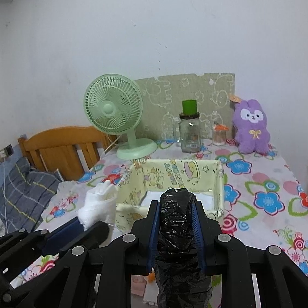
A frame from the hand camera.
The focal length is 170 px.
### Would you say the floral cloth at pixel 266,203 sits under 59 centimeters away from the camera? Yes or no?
Yes

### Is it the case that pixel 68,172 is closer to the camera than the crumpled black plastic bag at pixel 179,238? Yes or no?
No

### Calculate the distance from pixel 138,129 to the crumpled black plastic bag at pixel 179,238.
About 70 centimeters

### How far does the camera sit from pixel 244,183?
About 39 centimeters

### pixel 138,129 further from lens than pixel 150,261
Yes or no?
Yes

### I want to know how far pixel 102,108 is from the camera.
About 51 centimeters

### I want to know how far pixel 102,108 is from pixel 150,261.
About 52 centimeters

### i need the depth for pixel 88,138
About 84 centimeters

